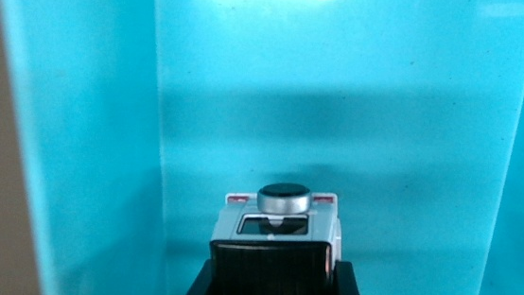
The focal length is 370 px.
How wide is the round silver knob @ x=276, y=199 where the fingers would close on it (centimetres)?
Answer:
Looks like 2.2 cm.
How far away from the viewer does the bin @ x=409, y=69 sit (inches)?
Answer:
It's about 8.5 in away.
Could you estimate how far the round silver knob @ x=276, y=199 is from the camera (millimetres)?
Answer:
Estimated at 147 mm.
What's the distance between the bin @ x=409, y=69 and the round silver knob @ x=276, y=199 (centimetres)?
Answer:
Estimated: 12.0 cm.
